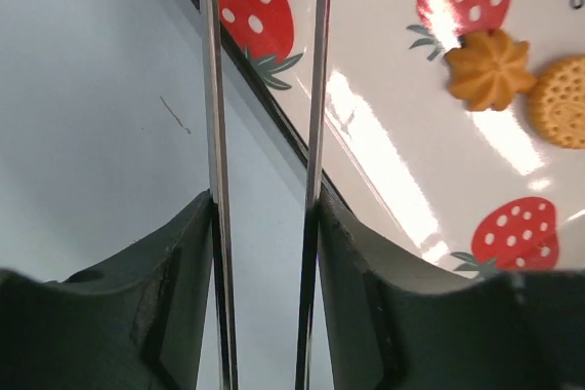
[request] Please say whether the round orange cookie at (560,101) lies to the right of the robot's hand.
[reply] yes
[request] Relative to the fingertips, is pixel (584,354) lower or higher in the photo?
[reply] lower
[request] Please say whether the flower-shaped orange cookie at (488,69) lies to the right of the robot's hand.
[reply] yes
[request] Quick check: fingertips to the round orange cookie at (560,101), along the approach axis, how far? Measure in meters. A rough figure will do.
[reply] 0.07 meters
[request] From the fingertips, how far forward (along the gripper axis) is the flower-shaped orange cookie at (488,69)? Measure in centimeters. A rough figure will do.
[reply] 8 centimeters
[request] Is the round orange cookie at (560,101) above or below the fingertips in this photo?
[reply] above
